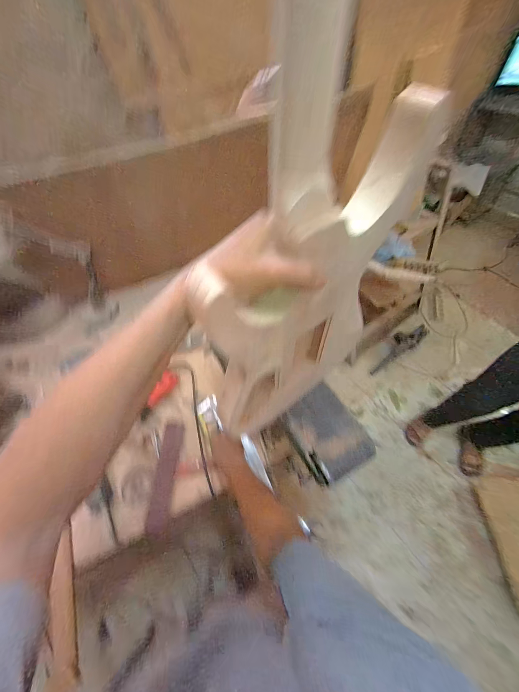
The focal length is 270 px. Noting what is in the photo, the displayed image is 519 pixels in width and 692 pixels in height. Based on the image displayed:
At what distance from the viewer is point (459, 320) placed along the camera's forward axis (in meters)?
1.64

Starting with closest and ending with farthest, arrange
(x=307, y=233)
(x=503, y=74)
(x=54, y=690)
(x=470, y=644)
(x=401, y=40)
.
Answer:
(x=307, y=233)
(x=54, y=690)
(x=470, y=644)
(x=401, y=40)
(x=503, y=74)

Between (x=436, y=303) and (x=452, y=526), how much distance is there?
1.27 m

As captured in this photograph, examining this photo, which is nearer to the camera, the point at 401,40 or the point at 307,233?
the point at 307,233

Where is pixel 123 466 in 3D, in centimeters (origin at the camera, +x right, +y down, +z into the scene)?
(-36.5, 32.6, 73.2)

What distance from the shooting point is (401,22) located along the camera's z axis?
3.853 ft

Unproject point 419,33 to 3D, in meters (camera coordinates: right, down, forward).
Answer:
(0.717, -1.400, 1.216)

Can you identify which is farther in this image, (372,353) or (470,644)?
(372,353)

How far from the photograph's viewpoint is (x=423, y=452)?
53.97 inches

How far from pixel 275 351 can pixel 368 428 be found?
4.498 ft

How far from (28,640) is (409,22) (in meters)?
2.05

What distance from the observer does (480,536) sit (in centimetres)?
107.9

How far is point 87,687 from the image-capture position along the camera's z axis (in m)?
0.51

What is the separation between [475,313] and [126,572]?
2095 mm

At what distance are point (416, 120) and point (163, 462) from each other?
32.43 inches

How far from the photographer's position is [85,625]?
56.0 centimetres

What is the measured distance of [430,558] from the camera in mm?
1142

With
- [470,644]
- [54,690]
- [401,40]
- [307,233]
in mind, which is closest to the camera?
[307,233]

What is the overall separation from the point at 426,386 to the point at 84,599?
1.63m

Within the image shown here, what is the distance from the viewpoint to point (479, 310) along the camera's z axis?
1.66m

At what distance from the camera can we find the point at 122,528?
2.168 feet

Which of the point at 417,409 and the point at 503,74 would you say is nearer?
the point at 417,409

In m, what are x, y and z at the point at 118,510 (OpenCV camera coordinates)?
(-0.354, 0.413, 0.681)
